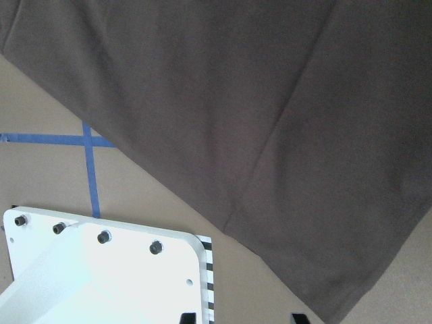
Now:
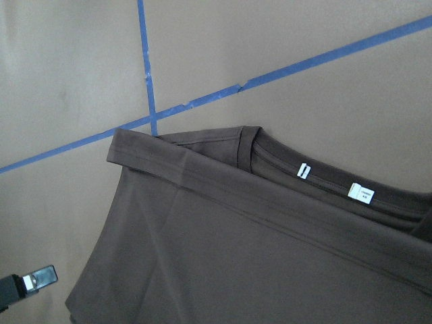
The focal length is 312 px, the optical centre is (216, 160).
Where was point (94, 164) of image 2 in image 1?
out of view
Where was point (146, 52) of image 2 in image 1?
out of view
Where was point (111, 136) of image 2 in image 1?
out of view
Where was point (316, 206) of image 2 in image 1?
out of view
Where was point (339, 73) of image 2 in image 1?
out of view
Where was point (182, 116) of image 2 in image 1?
out of view
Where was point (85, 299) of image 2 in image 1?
out of view
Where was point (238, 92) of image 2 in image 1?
out of view
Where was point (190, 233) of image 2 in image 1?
out of view
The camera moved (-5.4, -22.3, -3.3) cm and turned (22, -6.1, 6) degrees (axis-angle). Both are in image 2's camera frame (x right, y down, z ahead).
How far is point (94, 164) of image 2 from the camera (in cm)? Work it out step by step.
In image 1: out of view, so can't triangulate
Depth ≈ 45.0 cm
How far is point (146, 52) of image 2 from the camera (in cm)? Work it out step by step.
In image 1: out of view, so can't triangulate
Depth ≈ 42.4 cm
